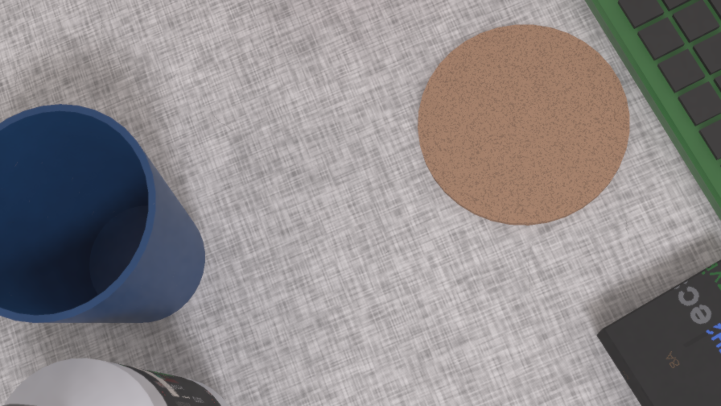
<question>How far is point [150, 289] from where the picture was taken?
A) 18.8cm B) 8.6cm C) 41.2cm D) 90.3cm</question>
<answer>C) 41.2cm</answer>
<question>what depth is point [679, 333] at
A) 42.1cm B) 63.0cm C) 28.2cm</question>
<answer>A) 42.1cm</answer>
<question>I'd like the distance from the camera to the cup @ [88, 224].
A) 28.5cm B) 16.7cm C) 48.4cm D) 9.8cm</question>
<answer>C) 48.4cm</answer>
